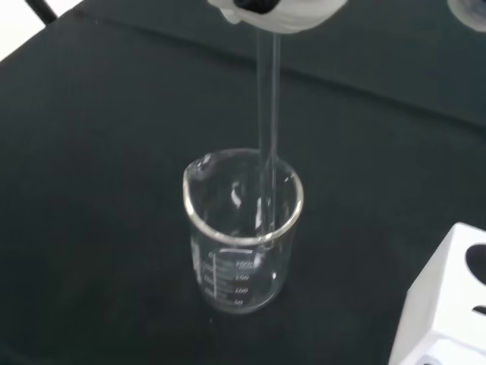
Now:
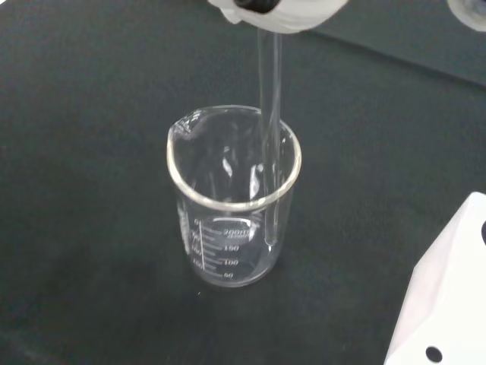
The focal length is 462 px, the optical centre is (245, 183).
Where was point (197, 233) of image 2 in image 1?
[210, 264]
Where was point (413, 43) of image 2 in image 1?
[400, 84]
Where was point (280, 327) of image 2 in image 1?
[286, 350]
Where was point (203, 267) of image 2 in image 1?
[214, 295]
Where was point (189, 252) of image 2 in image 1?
[201, 282]
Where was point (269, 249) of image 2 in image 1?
[274, 276]
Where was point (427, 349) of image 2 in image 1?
out of view
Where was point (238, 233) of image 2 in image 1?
[249, 264]
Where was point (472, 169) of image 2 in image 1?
[458, 200]
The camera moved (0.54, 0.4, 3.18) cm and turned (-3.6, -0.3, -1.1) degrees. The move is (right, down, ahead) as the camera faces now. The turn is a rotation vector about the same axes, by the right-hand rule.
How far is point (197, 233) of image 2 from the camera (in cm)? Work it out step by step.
In image 1: (210, 264)
Lens distortion: small
Corrected for the turn = (210, 264) rotated by (3.6, 0.3, 1.1) degrees = (211, 234)
Parallax in x = 211 − 197 = 14 px
Pixels from centre = 211 − 245 = -34 px
Depth = (focal length × move right − pixels from centre × move ahead) / parallax = (462 × 0.54 − (-34) × 3.18) / 14 = (249.48 − (-108.12)) / 14 = 357.6 / 14 = 25.5 cm
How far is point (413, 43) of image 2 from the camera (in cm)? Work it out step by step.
In image 1: (400, 84)
Lens distortion: small
Corrected for the turn = (400, 84) rotated by (3.6, 0.3, 1.1) degrees = (407, 56)
Parallax in y = 56 − 43 = 13 px
Pixels from centre = 56 − 183 = -127 px
Depth = (focal length × move down − pixels from centre × move ahead) / parallax = (462 × 0.4 − (-127) × 3.18) / 13 = (184.8 − (-403.86)) / 13 = 588.66 / 13 = 45.3 cm
